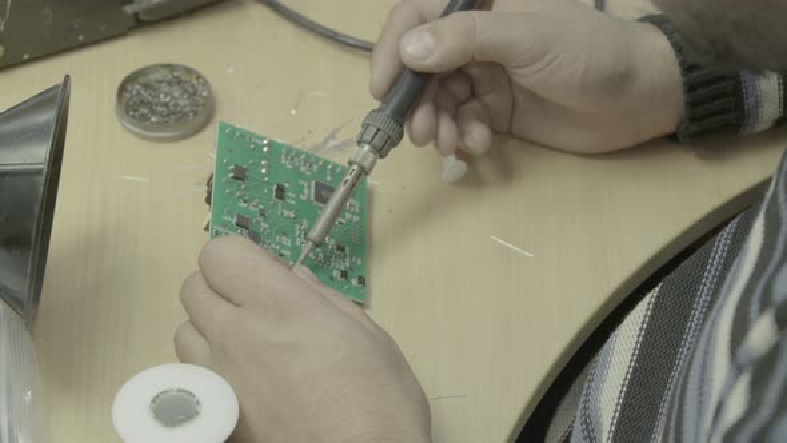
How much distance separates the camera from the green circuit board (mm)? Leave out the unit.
732

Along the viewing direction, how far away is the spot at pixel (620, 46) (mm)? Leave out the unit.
774

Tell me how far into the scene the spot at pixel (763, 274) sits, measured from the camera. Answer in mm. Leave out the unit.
528

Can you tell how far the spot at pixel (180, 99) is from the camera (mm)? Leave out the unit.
775

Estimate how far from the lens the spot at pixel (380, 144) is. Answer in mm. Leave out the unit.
729

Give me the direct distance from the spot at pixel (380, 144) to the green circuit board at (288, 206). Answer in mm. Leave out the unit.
60

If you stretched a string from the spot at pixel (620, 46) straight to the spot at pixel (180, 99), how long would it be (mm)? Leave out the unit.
255

